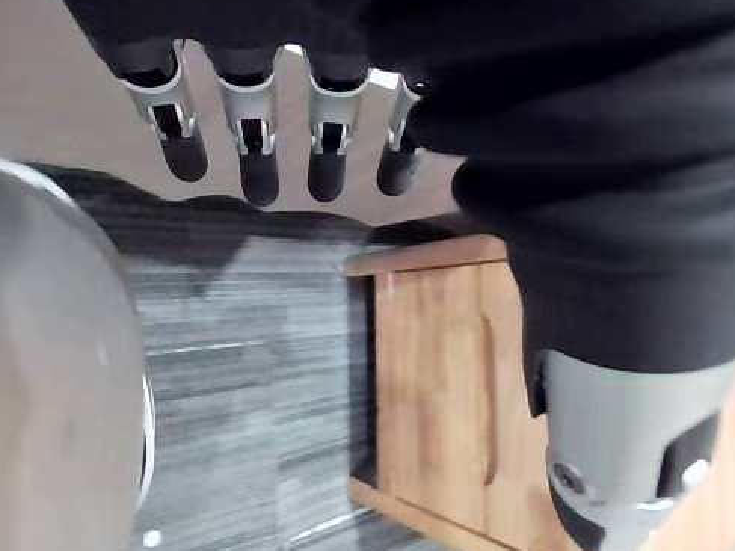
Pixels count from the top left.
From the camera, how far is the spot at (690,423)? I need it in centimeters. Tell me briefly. The range from the camera to the spot at (690,423) is 8.2 centimeters.
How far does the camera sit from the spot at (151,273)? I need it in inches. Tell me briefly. Measured from the camera, the spot at (151,273) is 25.5 inches away.
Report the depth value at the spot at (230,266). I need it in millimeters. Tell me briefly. The spot at (230,266) lies at roughly 719 millimeters from the camera.
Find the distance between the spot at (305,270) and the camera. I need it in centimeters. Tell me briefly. The range from the camera to the spot at (305,270) is 79.7 centimeters.
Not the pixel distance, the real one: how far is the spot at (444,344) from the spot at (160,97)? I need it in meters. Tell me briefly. The 3D distance between the spot at (444,344) and the spot at (160,97) comes to 0.661 meters.
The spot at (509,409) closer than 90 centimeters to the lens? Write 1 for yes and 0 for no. 1
